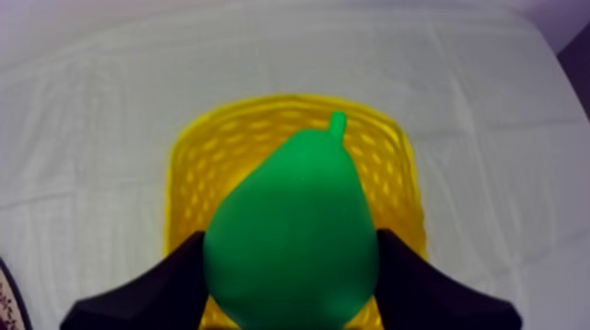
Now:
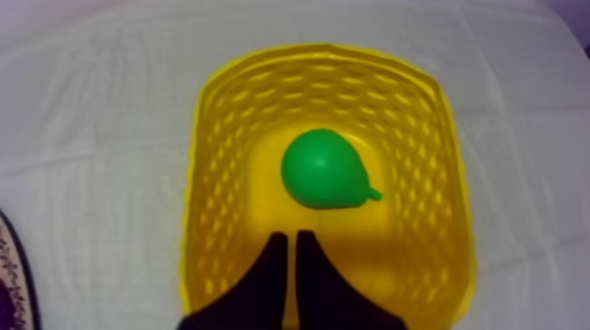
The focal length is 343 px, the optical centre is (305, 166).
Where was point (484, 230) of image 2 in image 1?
[448, 253]
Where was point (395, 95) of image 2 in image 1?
[360, 135]
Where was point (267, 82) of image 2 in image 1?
[236, 129]
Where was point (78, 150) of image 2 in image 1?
[60, 187]
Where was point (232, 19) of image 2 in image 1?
[202, 47]
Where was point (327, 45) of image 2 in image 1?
[292, 94]
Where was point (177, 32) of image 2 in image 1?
[148, 62]
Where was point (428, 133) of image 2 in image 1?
[391, 172]
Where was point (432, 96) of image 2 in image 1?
[395, 139]
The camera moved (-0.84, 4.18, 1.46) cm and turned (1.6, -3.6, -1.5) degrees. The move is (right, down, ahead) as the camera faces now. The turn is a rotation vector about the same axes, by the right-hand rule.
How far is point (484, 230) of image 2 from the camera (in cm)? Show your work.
Match in image 1: (448, 253)
Lens distortion: too large to triangulate
Estimated depth ≈ 30.2 cm
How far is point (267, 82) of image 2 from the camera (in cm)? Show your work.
Match in image 1: (236, 129)
Lens distortion: small
Corrected for the turn = (236, 129) rotated by (-1.6, 3.6, 1.5) degrees = (259, 138)
Parallax in y = 138 - 82 = 56 px
Pixels from centre = 138 - 166 = -28 px
Depth = (focal length · move down - pixels from centre · move ahead) / parallax = (343 · 4.18 - (-28) · 1.46) / 56 = (1433.74 - (-40.88)) / 56 = 1474.62 / 56 = 26.3 cm
